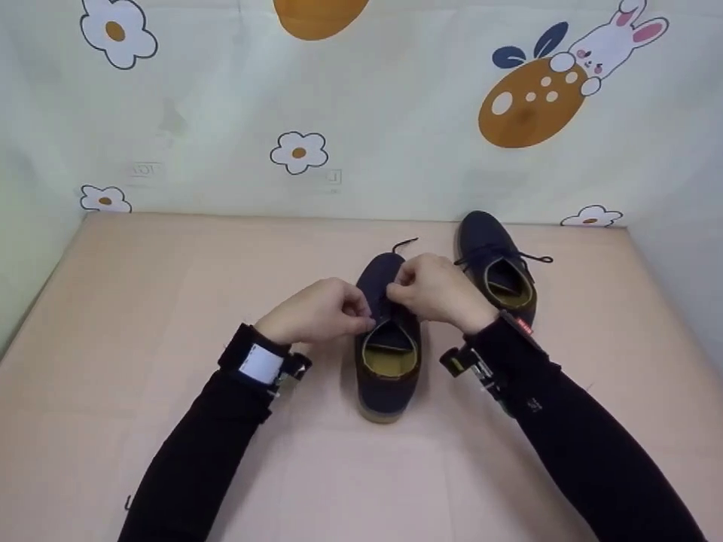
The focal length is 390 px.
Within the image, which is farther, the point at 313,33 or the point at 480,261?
the point at 480,261

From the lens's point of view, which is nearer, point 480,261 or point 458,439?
point 458,439

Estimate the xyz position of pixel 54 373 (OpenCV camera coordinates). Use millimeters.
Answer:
(-426, 142, 504)

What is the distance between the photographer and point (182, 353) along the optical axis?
0.53 m

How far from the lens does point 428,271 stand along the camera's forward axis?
45.5cm

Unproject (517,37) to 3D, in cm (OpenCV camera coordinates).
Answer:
(18.0, -27.2, 48.0)

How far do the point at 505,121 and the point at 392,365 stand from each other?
0.37 m

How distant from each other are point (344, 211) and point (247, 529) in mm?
501

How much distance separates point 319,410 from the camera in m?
0.51

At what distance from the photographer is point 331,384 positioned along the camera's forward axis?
1.749 feet

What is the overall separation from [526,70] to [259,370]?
48.2 centimetres

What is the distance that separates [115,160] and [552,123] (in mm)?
670

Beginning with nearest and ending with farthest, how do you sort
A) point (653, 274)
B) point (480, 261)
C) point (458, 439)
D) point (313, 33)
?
point (313, 33)
point (458, 439)
point (480, 261)
point (653, 274)

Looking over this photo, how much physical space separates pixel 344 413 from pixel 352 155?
1.236ft

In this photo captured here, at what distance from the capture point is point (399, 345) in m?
0.52

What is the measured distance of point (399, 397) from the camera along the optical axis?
0.49 metres

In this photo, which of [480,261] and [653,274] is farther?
[653,274]

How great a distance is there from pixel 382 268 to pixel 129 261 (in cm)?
41.9

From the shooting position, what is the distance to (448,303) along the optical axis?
428mm

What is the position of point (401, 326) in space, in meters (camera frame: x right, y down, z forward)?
(0.049, 0.069, 0.501)

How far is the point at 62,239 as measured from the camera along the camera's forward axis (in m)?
0.61

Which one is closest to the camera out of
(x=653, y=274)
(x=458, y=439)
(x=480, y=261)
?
(x=458, y=439)

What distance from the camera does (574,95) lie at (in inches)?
21.37
